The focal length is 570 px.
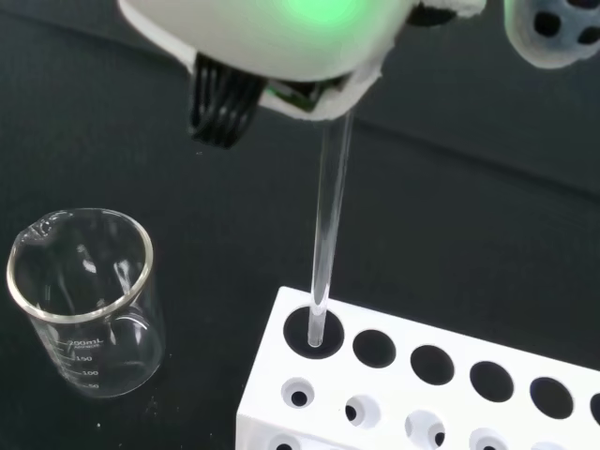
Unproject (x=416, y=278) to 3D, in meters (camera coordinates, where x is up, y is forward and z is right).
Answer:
(-0.038, 0.410, 0.082)

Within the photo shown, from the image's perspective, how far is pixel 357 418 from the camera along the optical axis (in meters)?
0.269

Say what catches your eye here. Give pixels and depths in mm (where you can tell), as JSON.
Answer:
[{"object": "empty clear glass beaker", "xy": [84, 300]}, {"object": "thin clear glass rod", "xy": [329, 225]}, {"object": "white test tube rack", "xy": [412, 384], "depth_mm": 269}]

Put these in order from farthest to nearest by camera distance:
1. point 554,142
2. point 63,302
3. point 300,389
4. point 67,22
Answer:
point 67,22, point 554,142, point 63,302, point 300,389

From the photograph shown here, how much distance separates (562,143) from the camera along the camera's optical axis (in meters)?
0.517

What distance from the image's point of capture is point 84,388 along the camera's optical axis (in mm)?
326

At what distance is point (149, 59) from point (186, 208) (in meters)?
0.188

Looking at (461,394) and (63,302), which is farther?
(63,302)

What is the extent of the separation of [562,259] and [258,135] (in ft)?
0.853

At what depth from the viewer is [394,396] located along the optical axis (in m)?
0.265

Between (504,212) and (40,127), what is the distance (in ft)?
1.249

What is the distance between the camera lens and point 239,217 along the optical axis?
0.431 metres

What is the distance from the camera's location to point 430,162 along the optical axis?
0.487 m

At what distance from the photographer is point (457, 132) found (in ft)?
1.688

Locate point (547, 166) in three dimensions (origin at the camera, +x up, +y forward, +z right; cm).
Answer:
(5.1, 49.6, 21.1)

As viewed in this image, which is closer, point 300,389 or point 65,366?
point 300,389

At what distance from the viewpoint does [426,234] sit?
43.7cm

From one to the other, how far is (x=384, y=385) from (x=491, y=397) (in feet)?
0.195
